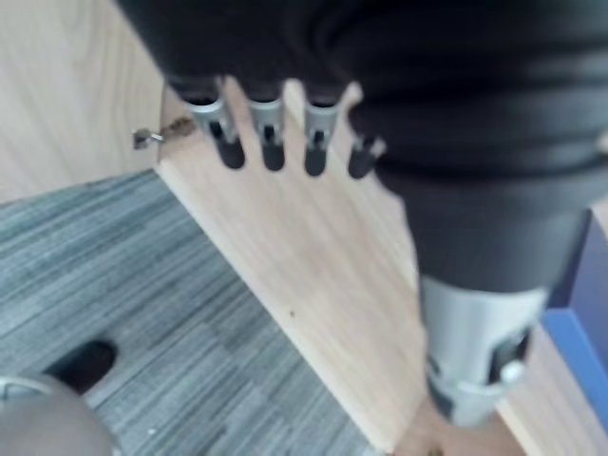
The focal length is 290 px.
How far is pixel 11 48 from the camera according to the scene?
219mm

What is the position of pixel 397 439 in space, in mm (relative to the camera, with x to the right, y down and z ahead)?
(195, 468, 651)

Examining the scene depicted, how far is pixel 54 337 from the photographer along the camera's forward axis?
0.46 metres

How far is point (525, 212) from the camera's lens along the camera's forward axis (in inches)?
1.48

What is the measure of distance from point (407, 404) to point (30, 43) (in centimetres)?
84.8

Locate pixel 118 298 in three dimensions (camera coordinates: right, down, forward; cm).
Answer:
(-34.7, 11.7, 51.6)

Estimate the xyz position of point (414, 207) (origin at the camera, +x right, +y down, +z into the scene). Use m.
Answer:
(0.017, -0.004, 0.048)

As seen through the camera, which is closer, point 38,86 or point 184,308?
point 38,86

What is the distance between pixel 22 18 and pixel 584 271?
0.62 metres

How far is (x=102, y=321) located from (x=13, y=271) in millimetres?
153

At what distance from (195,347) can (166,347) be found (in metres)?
0.05

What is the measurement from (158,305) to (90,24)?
45.0cm

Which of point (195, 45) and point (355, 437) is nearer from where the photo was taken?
point (195, 45)

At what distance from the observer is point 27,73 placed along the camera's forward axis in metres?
0.25

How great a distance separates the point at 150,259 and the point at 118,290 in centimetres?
7.4

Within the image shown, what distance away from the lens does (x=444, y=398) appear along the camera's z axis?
5.4 cm

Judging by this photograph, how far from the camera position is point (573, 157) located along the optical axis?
0.117ft

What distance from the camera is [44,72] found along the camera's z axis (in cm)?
25.5

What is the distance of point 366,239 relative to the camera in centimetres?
72.6

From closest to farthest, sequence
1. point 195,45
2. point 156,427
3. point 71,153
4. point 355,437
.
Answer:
1. point 195,45
2. point 71,153
3. point 156,427
4. point 355,437

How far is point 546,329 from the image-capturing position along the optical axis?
352 mm

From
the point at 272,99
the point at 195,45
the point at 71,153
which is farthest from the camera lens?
the point at 71,153

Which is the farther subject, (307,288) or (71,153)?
(307,288)
